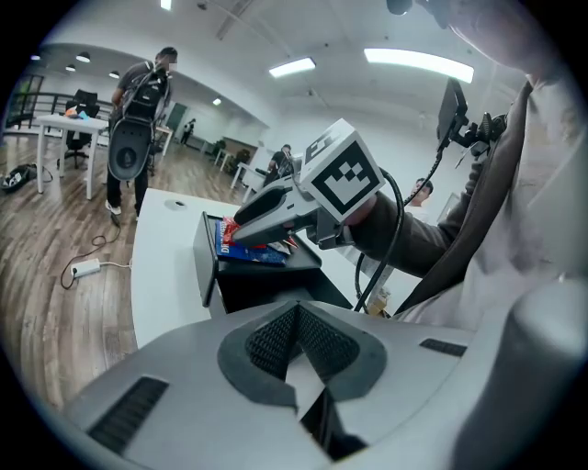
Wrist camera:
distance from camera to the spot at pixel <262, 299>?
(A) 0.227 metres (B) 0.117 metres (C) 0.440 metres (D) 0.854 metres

A

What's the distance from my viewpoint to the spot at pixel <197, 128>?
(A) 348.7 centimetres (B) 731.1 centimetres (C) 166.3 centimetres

A

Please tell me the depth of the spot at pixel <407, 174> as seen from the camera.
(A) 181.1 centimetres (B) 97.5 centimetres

A

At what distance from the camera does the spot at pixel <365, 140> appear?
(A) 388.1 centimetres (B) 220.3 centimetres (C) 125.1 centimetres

B

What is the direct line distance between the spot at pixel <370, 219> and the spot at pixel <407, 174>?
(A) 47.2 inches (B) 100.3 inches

B

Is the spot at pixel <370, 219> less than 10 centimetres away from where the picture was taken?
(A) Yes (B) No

B

